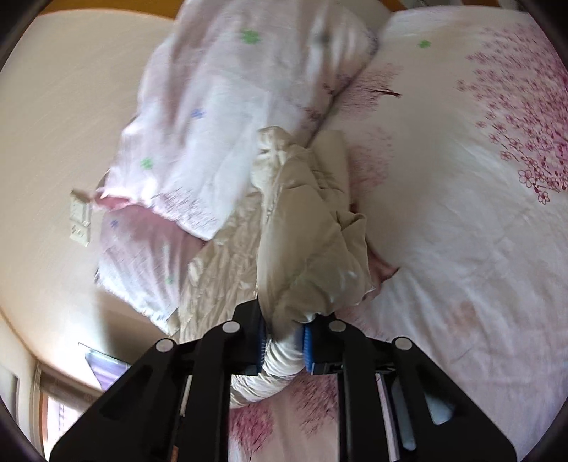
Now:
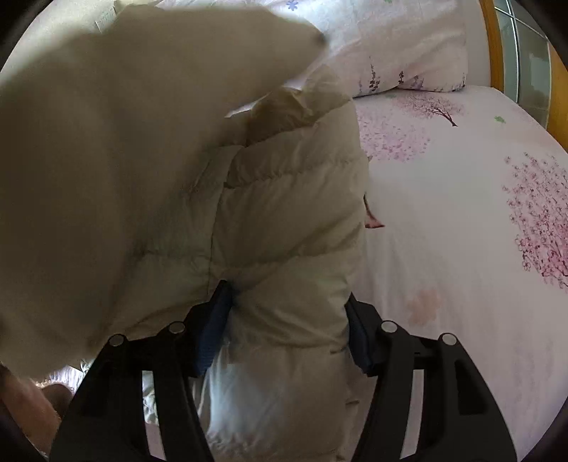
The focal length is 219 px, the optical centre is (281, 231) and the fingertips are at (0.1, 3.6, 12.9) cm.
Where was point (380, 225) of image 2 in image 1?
[396, 269]
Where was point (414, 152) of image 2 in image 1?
[386, 164]
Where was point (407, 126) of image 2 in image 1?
[365, 137]
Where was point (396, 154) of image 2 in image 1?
[373, 180]
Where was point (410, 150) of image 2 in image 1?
[381, 165]
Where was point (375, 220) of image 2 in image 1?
[390, 266]
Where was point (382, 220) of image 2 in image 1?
[396, 261]
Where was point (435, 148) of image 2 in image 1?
[399, 140]
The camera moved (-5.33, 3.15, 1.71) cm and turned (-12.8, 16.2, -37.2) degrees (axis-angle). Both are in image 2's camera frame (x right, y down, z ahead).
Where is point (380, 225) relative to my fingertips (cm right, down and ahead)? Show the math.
Same point in image 1: (396, 269)
Lens distortion: large, but it has little effect on this depth
Corrected for the turn = (396, 269) rotated by (12.8, -16.2, 37.2) degrees = (301, 258)
Disparity in x = 301 − 380 = -79 px
Pixels from centre = 301 − 281 = 20 px
Depth = (focal length × move right − pixels from centre × move ahead) ÷ disparity = (219 × (-5.33) − 20 × 1.71) ÷ (-79) = (-1167.27 − 34.2) ÷ (-79) = -1201.47 ÷ (-79) = 15.2 cm
Right of the camera ≈ 7.3 cm
Down from the camera ≈ -0.4 cm
Offset = (right, down, depth) − fingertips = (7.3, -0.4, 15.2) − (0.1, 3.6, 12.9) = (7.2, -4.0, 2.3) cm
Between the fingers? no
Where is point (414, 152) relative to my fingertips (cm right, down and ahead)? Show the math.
Same point in image 1: (386, 164)
Lens distortion: too large to triangulate
Depth by eye ≈ 17.9 cm
Right of the camera ≈ 13.2 cm
Down from the camera ≈ -7.8 cm
Offset = (right, down, depth) − fingertips = (13.2, -7.8, 17.9) − (0.1, 3.6, 12.9) = (13.1, -11.4, 5.0) cm
Between the fingers? no
